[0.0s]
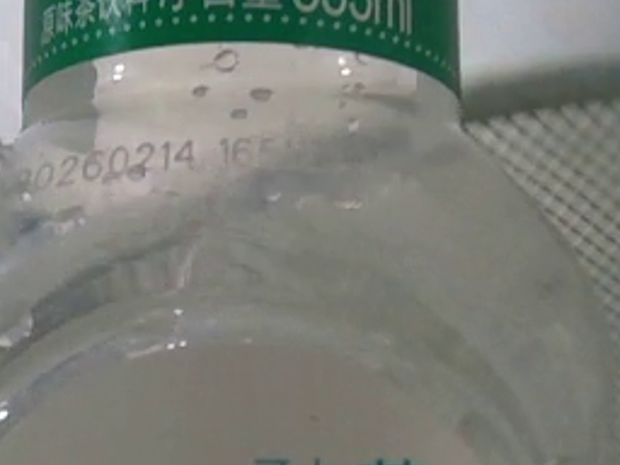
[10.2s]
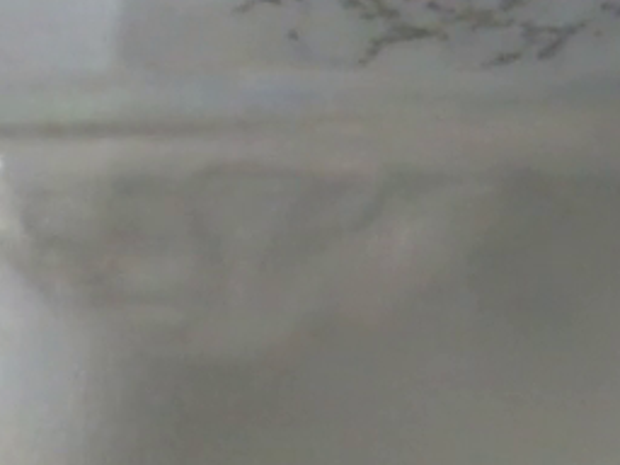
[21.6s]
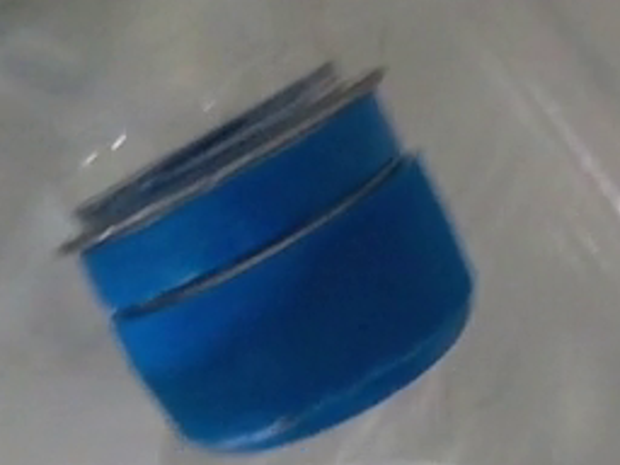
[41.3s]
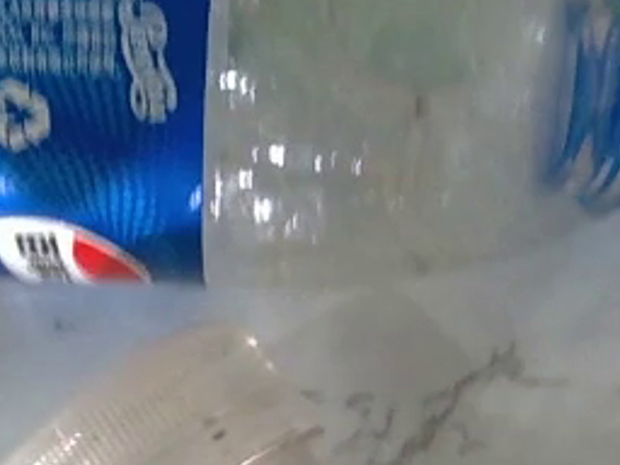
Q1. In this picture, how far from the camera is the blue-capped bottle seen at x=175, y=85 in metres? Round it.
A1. 0.11 m.

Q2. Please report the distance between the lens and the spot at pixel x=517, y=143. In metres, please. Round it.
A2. 0.12 m.

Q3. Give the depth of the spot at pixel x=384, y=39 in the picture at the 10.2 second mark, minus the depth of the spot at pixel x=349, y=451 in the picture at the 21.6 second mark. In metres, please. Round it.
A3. -0.03 m.

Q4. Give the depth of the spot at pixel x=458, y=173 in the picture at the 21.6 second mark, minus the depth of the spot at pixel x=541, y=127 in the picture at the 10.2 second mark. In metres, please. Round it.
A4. 0.04 m.

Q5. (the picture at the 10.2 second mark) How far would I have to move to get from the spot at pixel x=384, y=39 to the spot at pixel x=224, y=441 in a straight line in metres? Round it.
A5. 0.04 m.

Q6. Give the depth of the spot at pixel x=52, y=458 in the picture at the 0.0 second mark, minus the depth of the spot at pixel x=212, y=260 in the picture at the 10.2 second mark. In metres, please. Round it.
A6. -0.02 m.

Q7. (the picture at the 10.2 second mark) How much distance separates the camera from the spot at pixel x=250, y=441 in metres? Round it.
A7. 0.08 m.

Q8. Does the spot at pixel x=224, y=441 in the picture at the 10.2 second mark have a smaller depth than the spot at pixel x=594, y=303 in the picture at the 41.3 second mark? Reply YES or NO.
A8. YES.

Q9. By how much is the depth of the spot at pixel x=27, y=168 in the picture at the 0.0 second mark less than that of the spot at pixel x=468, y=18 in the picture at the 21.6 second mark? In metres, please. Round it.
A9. 0.05 m.

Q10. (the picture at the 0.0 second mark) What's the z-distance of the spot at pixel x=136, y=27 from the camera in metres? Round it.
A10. 0.08 m.

